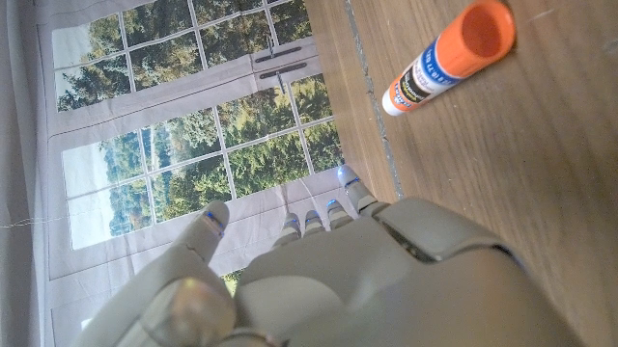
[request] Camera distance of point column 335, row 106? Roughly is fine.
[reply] 0.48 meters.
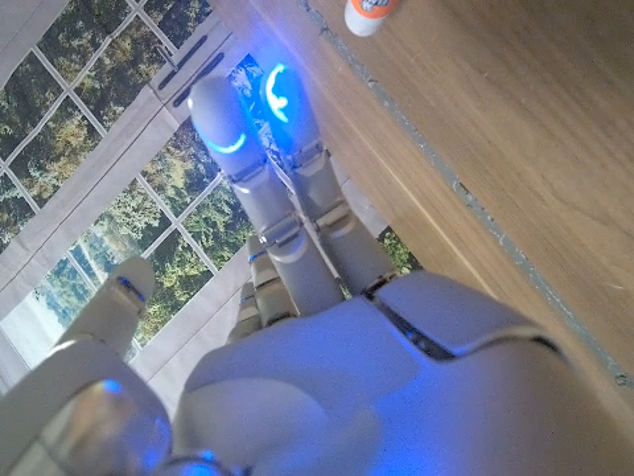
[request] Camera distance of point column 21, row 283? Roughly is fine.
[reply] 0.49 meters.
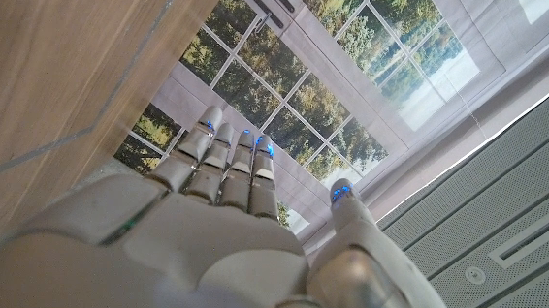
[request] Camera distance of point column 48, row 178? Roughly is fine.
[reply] 0.39 meters.
